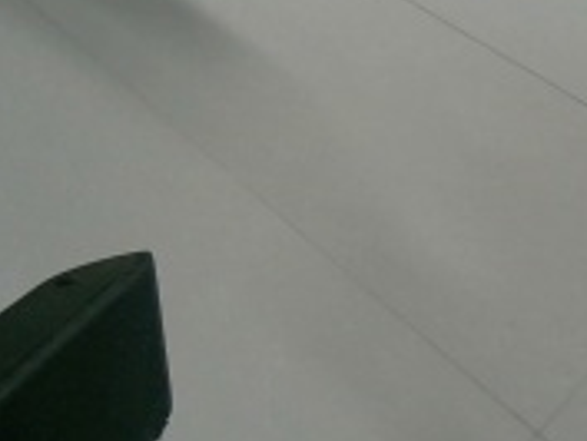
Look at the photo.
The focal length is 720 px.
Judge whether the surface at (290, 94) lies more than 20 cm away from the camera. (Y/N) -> Y
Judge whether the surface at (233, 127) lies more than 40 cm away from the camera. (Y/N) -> N
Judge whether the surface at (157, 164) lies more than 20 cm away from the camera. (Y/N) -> Y
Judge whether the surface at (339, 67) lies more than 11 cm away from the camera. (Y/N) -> Y
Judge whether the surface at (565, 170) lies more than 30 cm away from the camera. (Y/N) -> N
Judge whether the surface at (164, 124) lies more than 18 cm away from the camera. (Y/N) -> Y
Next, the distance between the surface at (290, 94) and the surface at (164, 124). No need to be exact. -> approx 4 cm
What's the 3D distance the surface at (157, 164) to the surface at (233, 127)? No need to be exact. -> It comes to 3 cm.
